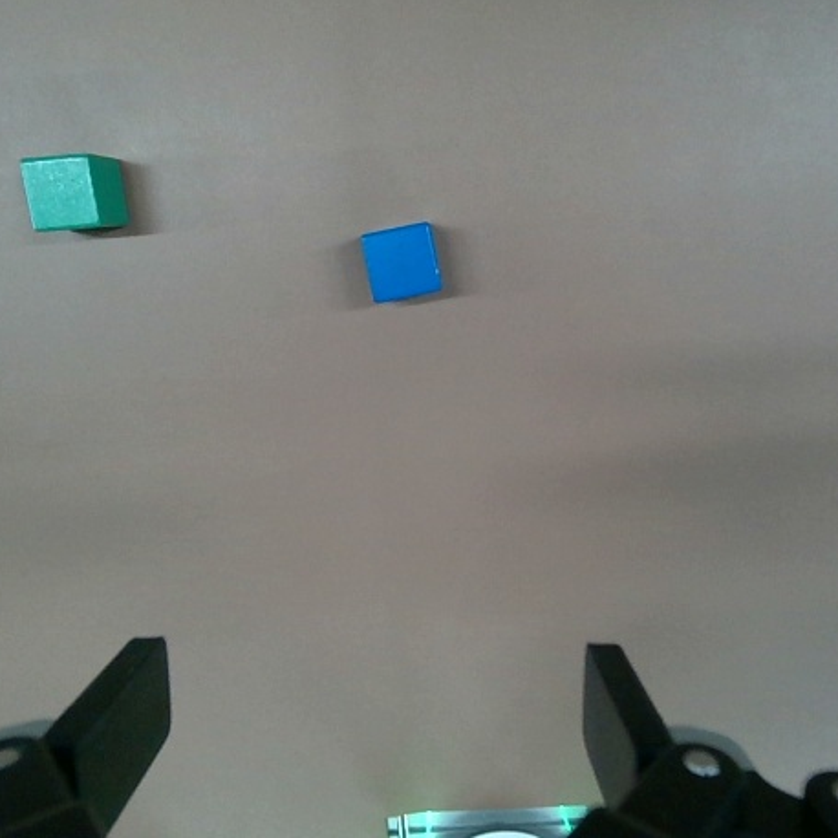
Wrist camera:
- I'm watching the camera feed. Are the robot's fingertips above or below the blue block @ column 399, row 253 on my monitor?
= below
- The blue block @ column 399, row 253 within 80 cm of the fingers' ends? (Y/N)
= Y
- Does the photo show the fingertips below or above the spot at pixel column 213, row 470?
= below
